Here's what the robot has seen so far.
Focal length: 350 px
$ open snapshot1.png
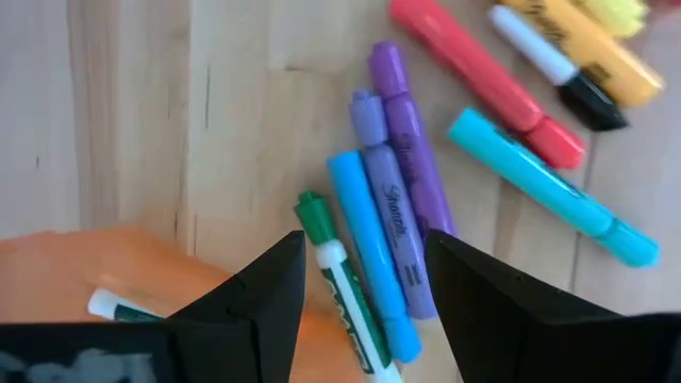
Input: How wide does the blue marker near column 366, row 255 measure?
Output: 1.8 centimeters
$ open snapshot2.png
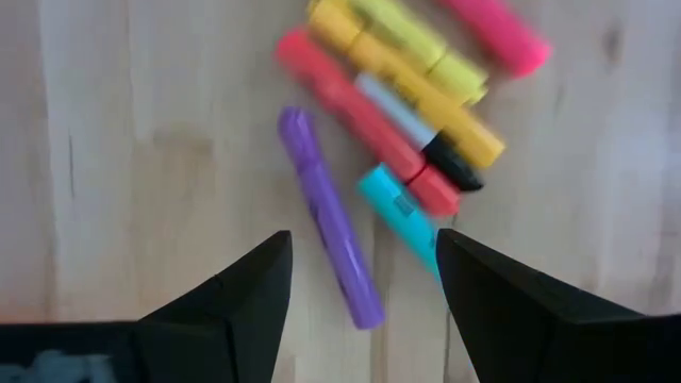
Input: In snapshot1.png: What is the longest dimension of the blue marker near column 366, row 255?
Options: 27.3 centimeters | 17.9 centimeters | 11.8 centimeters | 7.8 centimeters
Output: 11.8 centimeters
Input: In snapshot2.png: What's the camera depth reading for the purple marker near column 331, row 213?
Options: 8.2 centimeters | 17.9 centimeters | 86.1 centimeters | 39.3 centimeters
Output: 17.9 centimeters
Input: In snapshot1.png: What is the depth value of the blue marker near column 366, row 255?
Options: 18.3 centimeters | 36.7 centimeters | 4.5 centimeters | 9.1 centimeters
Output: 18.3 centimeters
